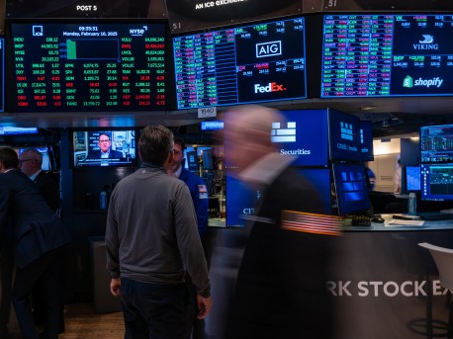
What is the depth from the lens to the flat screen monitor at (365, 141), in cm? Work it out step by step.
Edge pixels: (365, 120), (367, 161)
True size across the view ≈ 37.6 cm
Apparent size = √((367 − 365)² + (161 − 120)²) = 41 px
Focal length ≈ 460 px
Distance from the camera = focal length × true size / apparent size = 460 × 37.6 / 41 = 421.9 cm
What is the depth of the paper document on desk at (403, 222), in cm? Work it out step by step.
Edge pixels: (387, 222), (424, 223)
True size across the view ≈ 28.9 cm
Apparent size = √((424 − 387)² + (223 − 222)²) = 37 px
Distance from the camera = focal length × true size / apparent size = 460 × 28.9 / 37 = 359.3 cm
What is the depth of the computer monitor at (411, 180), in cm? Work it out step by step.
Edge pixels: (411, 165), (411, 192)
True size across the view ≈ 34.3 cm
Apparent size = 192 − 165 = 27 px
Distance from the camera = focal length × true size / apparent size = 460 × 34.3 / 27 = 584.4 cm
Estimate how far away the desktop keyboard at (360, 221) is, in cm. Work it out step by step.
Edge pixels: (350, 220), (371, 220)
True size across the view ≈ 15.4 cm
Apparent size = 371 − 350 = 21 px
Distance from the camera = focal length × true size / apparent size = 460 × 15.4 / 21 = 337.3 cm
